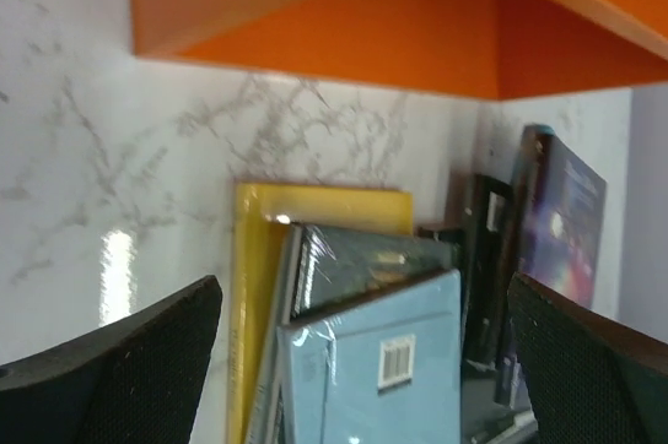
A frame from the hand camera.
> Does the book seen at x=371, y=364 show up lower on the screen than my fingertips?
yes
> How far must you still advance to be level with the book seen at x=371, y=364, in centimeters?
3.1
